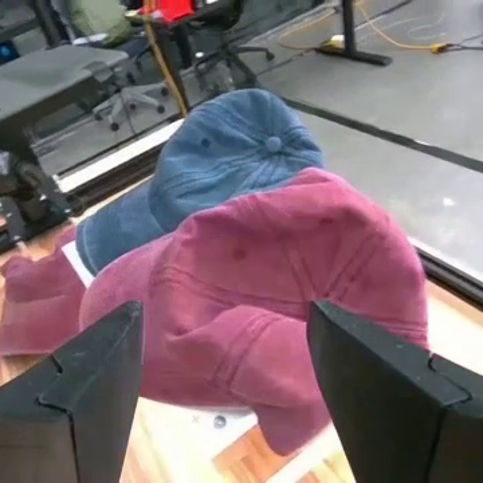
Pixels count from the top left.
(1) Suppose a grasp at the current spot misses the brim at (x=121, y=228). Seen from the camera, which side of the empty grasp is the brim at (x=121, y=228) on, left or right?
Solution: left
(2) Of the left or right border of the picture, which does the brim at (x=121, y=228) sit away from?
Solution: right
